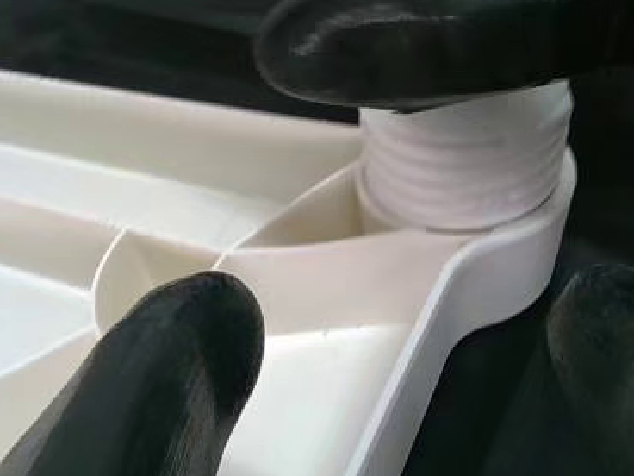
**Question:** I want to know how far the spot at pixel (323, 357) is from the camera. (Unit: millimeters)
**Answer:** 162 millimeters

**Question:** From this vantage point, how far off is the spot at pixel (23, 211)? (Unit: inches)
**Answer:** 7.9 inches

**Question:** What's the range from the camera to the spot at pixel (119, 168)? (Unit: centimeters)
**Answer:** 22.3 centimeters

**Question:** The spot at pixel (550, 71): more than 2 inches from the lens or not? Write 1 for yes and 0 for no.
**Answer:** 1

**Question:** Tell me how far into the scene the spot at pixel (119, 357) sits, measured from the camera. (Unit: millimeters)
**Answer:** 72 millimeters

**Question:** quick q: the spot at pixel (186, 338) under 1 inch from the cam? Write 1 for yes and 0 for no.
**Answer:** 0

